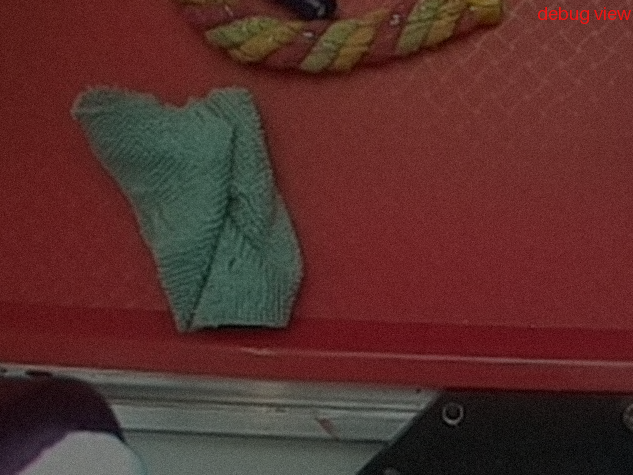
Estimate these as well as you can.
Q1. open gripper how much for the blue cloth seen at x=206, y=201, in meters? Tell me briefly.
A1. Around 0.047 m, I'd say.

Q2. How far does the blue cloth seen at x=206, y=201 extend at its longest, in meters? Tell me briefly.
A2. It comes to about 0.081 m.

